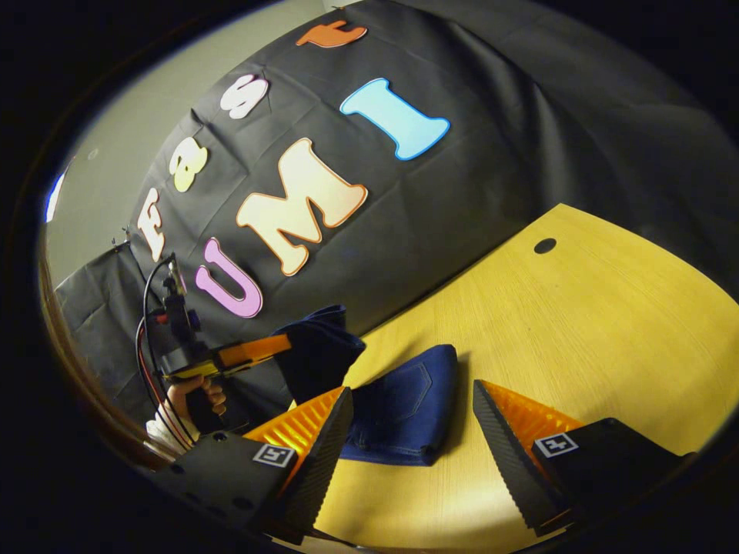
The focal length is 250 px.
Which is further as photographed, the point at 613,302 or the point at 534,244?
the point at 534,244

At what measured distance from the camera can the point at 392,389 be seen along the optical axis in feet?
1.301

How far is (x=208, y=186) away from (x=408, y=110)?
710 millimetres

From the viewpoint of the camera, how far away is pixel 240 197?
0.689m

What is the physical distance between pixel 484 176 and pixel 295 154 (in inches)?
20.32

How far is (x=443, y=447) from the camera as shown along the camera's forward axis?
0.252 m

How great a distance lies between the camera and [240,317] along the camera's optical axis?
83.1 cm

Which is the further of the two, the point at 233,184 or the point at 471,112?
the point at 233,184

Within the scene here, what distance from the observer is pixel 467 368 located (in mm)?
364

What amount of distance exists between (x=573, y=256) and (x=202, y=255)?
1.113 m

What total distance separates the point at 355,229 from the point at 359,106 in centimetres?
39.6

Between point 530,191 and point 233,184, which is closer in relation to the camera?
point 530,191

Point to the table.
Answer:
(593, 308)

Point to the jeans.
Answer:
[319, 346]

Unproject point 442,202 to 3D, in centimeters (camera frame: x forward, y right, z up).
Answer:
(57.2, 17.5, 21.0)

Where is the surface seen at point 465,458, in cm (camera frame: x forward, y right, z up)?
(21.1, 10.7, -25.6)

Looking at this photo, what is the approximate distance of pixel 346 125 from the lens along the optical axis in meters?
0.550

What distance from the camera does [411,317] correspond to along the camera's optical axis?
67.9 centimetres

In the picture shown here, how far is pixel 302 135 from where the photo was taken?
1.916ft
